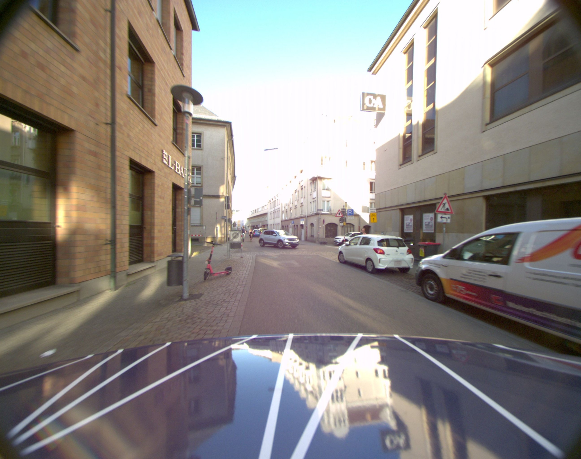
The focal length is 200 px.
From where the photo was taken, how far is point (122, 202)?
216 inches

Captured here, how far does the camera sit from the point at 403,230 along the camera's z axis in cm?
1099

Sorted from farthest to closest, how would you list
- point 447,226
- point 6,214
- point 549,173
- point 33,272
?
1. point 447,226
2. point 549,173
3. point 33,272
4. point 6,214

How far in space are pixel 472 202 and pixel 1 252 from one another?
11802 mm

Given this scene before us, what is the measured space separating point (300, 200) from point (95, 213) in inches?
1111

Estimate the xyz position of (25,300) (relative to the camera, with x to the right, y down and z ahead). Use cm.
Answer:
(-478, 124, 367)

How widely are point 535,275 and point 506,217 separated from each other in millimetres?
4824

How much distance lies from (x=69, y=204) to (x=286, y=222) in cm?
3718

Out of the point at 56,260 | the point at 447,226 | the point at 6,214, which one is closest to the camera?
the point at 6,214

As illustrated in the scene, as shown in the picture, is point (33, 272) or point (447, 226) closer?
point (33, 272)

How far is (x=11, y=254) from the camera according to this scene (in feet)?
11.5

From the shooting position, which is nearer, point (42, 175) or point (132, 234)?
point (42, 175)

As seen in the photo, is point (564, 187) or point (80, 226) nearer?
point (80, 226)

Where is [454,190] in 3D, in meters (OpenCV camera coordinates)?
(6.22, -1.58, 7.80)

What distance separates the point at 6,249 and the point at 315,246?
1937 cm

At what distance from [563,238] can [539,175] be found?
14.4 feet

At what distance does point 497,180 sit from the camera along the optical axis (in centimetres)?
637

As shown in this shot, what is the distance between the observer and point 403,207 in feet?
34.5

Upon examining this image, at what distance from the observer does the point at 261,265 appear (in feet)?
32.3

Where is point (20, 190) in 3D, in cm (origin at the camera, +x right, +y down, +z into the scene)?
(-496, -75, 373)

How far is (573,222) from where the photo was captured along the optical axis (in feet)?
16.3

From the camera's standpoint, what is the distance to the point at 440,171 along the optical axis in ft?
27.5

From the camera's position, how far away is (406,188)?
10.5m
